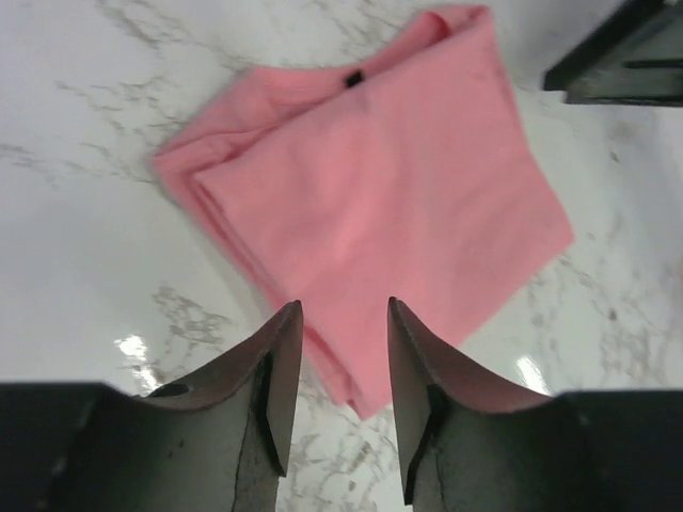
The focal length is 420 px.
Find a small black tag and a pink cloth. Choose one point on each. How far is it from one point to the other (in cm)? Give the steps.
Small black tag: pixel (354, 79), depth ≈ 28.3 cm
Pink cloth: pixel (397, 184), depth ≈ 28.0 cm
Difference in the image plane ≈ 7.7 cm
Depth difference = 28.3 - 28.0 = 0.3 cm
Distance = √(difference in the image plane² + depth difference²) = √(7.7² + 0.3²) = 7.7 cm
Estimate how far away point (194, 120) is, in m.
0.25
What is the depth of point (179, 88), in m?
0.25
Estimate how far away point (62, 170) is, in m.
0.23
